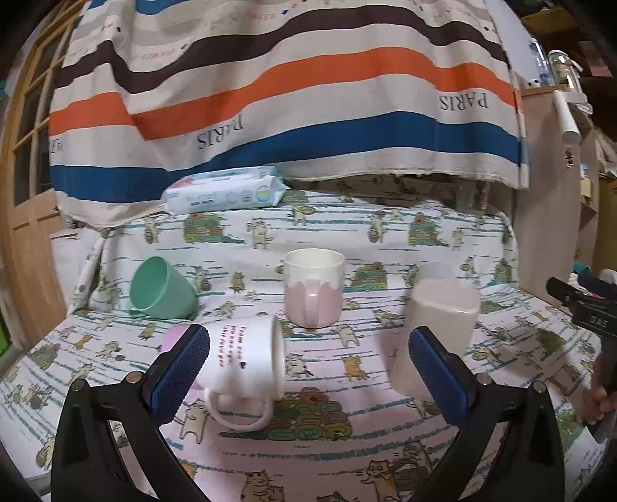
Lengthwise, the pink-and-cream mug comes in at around 12 centimeters.
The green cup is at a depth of 32 centimeters.
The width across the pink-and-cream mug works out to 7 centimeters.
